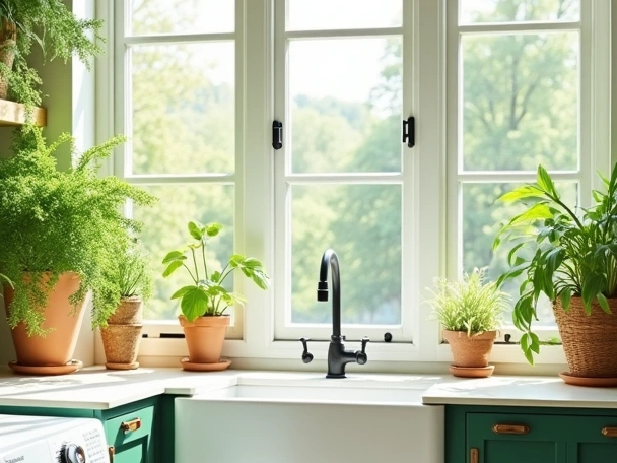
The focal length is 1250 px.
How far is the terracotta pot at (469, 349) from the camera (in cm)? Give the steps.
Edges: (442, 333), (496, 333)
Actual size ≈ 15.2 cm
Apparent size = 496 − 442 = 54 px
Distance from the camera = focal length × actual size ÷ apparent size = 1250 × 15.2 ÷ 54 = 351.9 cm
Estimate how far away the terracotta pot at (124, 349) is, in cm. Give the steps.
Edges: (121, 324), (121, 369)
Actual size ≈ 13.3 cm
Apparent size = 369 − 324 = 45 px
Distance from the camera = focal length × actual size ÷ apparent size = 1250 × 13.3 ÷ 45 = 369.4 cm
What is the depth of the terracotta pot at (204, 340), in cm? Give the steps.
Edges: (178, 319), (230, 319)
Actual size ≈ 15.3 cm
Apparent size = 230 − 178 = 52 px
Distance from the camera = focal length × actual size ÷ apparent size = 1250 × 15.3 ÷ 52 = 367.8 cm
